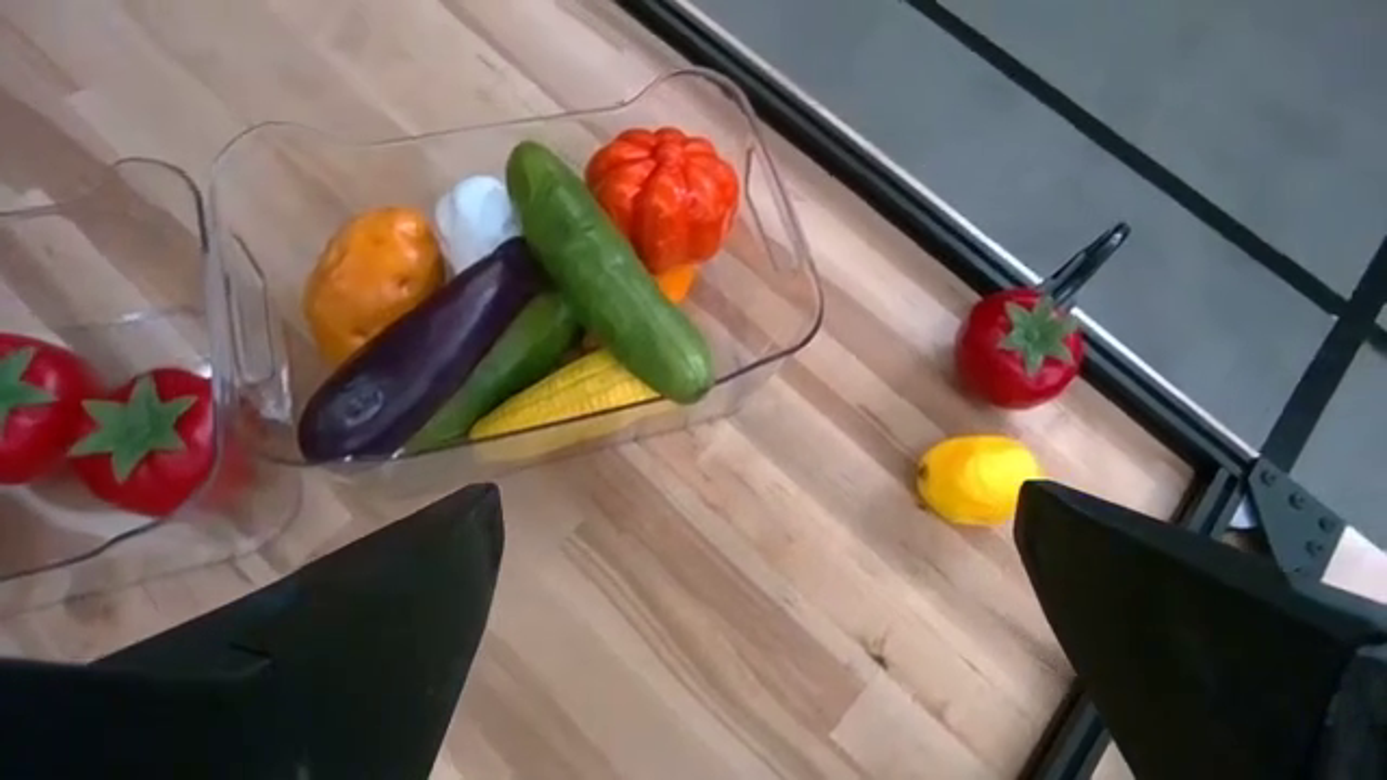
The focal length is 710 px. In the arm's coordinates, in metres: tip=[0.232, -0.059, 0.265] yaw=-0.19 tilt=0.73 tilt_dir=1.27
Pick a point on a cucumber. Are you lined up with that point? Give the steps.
Cucumber: at (607, 274)
Spot straight below the gripper: (673, 619)
Error right in the picture ≈ -0.038 m
Error up in the picture ≈ 0.143 m
Picture right, in the arm's axes = (cos(yaw), sin(yaw)) = (cos(-0.19), sin(-0.19)) = (0.982, -0.189)
Picture up, in the arm's axes = (-sin(yaw), cos(yaw)) = (0.189, 0.982)
Move = error right · picture right + error up · picture up = -0.038 · (0.982, -0.189) + 0.143 · (0.189, 0.982) = (-0.010, 0.148) m
Goal = tip + move = (0.232, -0.059) + (-0.010, 0.148) = (0.222, 0.089) m
Distance to move = √((-0.010)² + 0.148²) = 0.148 m
Lined up (within 0.02 m)? 0.148 ≥ 0.02, so no
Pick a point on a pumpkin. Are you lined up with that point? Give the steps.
Pumpkin: at (659, 193)
Spot straight below the gripper: (673, 619)
Error right in the picture ≈ -0.015 m
Error up in the picture ≈ 0.200 m
Picture right, in the arm's axes = (cos(yaw), sin(yaw)) = (cos(-0.19), sin(-0.19)) = (0.982, -0.189)
Picture up, in the arm's axes = (-sin(yaw), cos(yaw)) = (0.189, 0.982)
Move = error right · picture right + error up · picture up = -0.015 · (0.982, -0.189) + 0.200 · (0.189, 0.982) = (0.023, 0.199) m
Goal = tip + move = (0.232, -0.059) + (0.023, 0.199) = (0.255, 0.140) m
Distance to move = √(0.023² + 0.199²) = 0.200 m
Lined up (within 0.02 m)? 0.200 ≥ 0.02, so no
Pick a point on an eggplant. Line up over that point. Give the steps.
Eggplant: at (423, 345)
Spot straight below the gripper: (673, 619)
Error right in the picture ≈ -0.121 m
Error up in the picture ≈ 0.114 m
Picture right, in the arm's axes = (cos(yaw), sin(yaw)) = (cos(-0.19), sin(-0.19)) = (0.982, -0.189)
Picture up, in the arm's axes = (-sin(yaw), cos(yaw)) = (0.189, 0.982)
Move = error right · picture right + error up · picture up = -0.121 · (0.982, -0.189) + 0.114 · (0.189, 0.982) = (-0.097, 0.135) m
Goal = tip + move = (0.232, -0.059) + (-0.097, 0.135) = (0.135, 0.076) m
Distance to move = √((-0.097)² + 0.135²) = 0.166 m
Lined up to begin with (within 0.02 m)? 0.166 ≥ 0.02, so no
